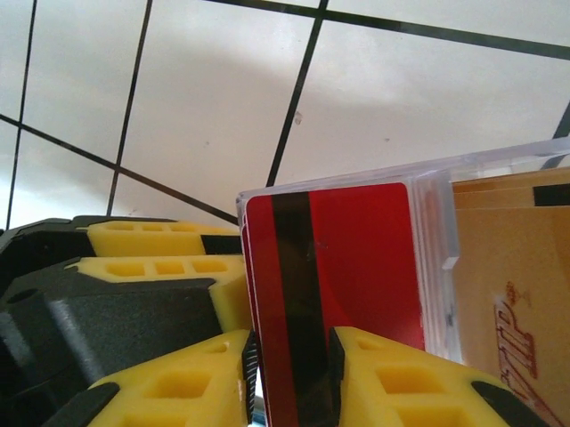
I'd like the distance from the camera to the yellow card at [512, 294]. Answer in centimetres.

approximately 8.1 centimeters

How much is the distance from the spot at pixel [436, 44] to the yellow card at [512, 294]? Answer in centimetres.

approximately 9.7 centimeters

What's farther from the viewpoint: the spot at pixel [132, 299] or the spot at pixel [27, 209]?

the spot at pixel [27, 209]

